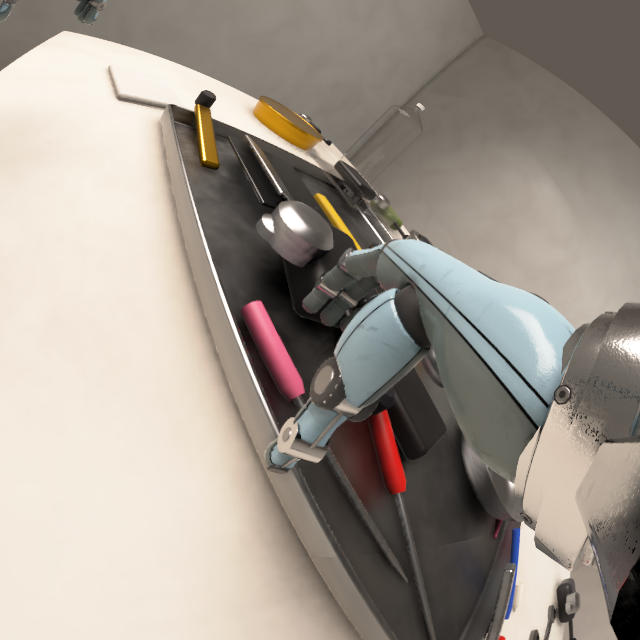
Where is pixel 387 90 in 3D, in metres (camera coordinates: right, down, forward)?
(0.628, -2.136, 2.193)

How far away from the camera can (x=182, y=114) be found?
0.413 m

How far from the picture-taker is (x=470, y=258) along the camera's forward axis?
7.013 ft

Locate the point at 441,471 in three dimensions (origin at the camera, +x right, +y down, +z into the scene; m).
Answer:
(0.159, 0.199, 0.339)

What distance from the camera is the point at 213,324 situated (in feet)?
0.780

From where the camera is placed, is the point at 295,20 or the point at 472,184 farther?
the point at 472,184

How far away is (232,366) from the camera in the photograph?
220 millimetres

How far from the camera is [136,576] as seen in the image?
0.102 m

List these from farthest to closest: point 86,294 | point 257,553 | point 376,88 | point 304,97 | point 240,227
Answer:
point 376,88
point 304,97
point 240,227
point 86,294
point 257,553

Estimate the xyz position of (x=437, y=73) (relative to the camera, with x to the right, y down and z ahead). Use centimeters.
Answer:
(116.4, -244.2, 212.3)

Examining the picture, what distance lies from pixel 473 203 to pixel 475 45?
182.2 centimetres

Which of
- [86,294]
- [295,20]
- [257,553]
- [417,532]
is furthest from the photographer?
[295,20]

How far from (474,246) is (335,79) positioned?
5.862 ft

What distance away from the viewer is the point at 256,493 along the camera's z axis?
0.616 feet

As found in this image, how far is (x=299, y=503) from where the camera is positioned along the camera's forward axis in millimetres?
178

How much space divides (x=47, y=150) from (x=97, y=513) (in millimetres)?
365

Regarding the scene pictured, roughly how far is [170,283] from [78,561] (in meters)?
0.227

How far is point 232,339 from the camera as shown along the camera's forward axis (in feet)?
0.720

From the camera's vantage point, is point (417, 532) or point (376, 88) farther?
point (376, 88)

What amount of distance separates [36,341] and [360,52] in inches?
108.74

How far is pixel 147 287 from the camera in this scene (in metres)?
0.225

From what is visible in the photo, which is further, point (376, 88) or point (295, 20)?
point (376, 88)

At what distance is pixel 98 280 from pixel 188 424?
134 millimetres
